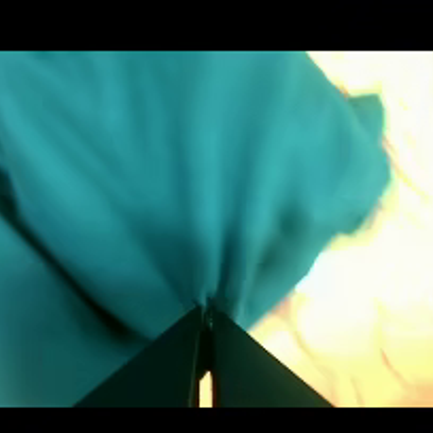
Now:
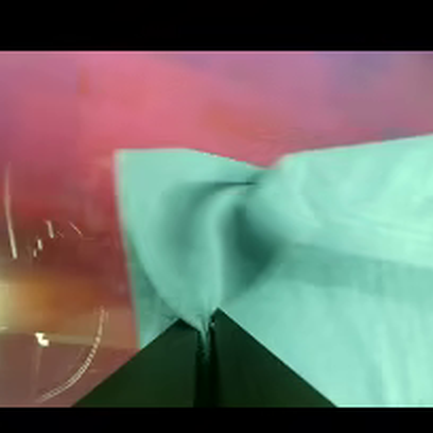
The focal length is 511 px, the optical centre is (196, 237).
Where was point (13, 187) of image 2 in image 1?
out of view
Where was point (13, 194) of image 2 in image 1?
out of view
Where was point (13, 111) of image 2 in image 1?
out of view
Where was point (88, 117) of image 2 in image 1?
out of view
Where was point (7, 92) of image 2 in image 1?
out of view
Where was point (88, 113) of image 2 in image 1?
out of view
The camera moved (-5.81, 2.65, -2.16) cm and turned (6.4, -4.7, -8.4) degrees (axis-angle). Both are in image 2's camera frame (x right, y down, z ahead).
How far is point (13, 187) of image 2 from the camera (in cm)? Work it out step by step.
Match in image 1: out of view, so can't triangulate
Estimated depth ≈ 23.8 cm
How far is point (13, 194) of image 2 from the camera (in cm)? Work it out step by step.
Match in image 1: out of view, so can't triangulate
Estimated depth ≈ 23.8 cm
